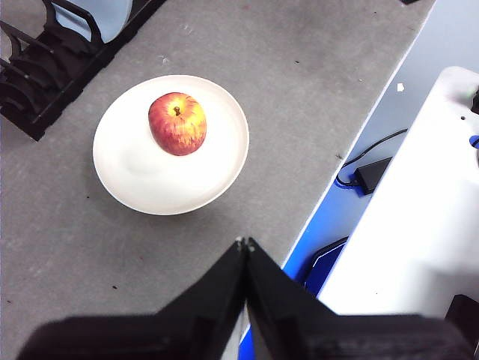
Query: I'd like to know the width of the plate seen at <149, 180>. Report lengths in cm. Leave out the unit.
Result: 20.1
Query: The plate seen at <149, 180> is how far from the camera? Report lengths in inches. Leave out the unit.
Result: 17.3
